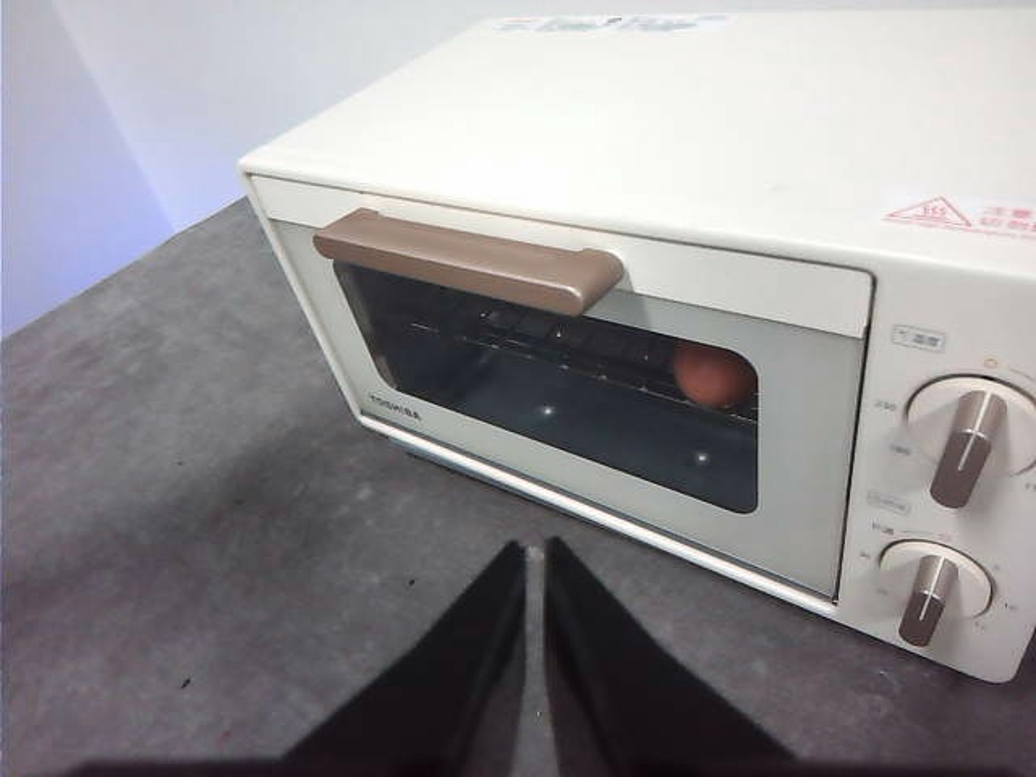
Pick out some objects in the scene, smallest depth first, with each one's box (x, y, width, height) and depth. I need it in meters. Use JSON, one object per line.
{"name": "white toaster oven", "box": [241, 8, 795, 673], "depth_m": 0.231}
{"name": "red round fruit", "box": [672, 340, 84, 68], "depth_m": 0.287}

